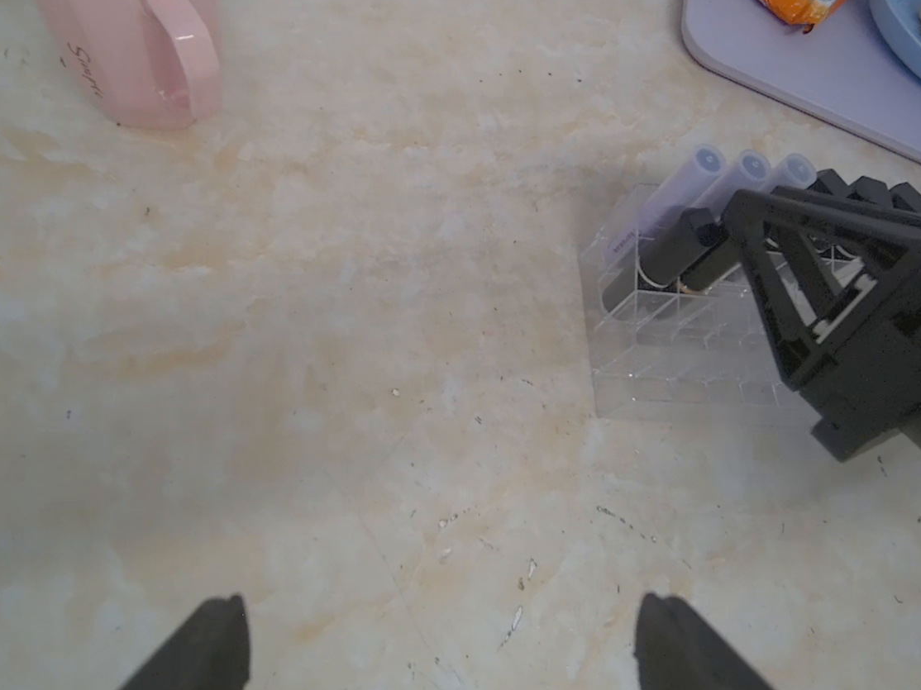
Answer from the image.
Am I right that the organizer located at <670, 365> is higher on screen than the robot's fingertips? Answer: yes
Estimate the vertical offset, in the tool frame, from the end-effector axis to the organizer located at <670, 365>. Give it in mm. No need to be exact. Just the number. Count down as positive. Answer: 90
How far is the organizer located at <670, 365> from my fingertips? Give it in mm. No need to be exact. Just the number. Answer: 267
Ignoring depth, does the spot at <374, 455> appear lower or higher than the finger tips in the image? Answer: higher
